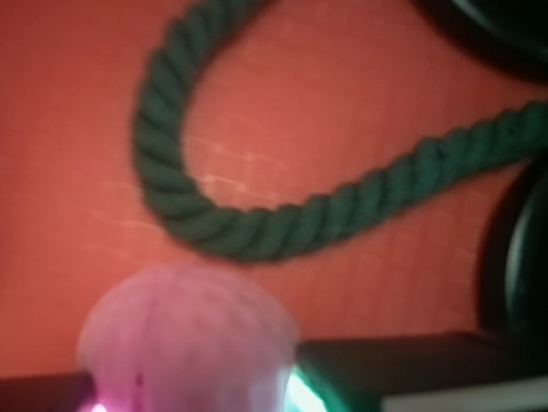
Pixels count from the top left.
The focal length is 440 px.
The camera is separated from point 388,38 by 12.7cm.
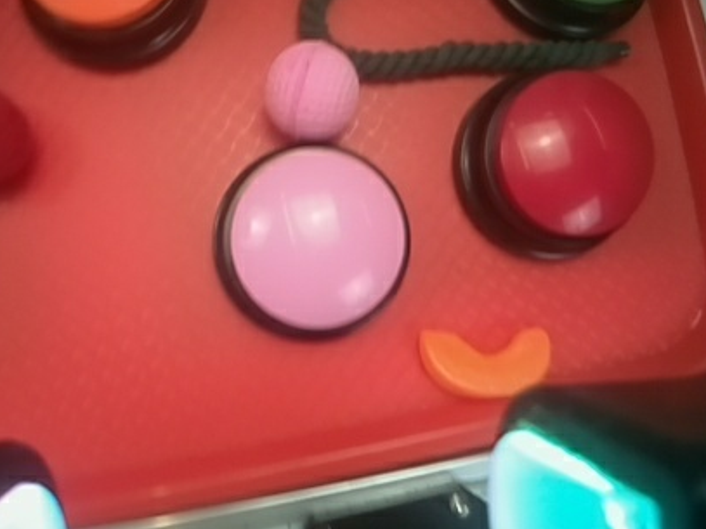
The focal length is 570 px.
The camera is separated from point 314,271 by 23.3cm.
